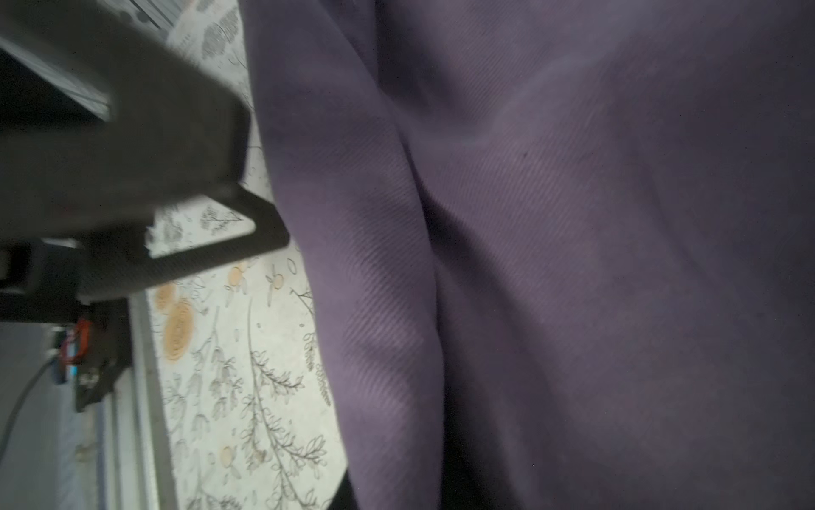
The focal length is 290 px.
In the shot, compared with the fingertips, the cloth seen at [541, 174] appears higher.
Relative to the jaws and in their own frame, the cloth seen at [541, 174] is 0.035 metres to the right, 0.072 metres up and 0.013 metres forward.
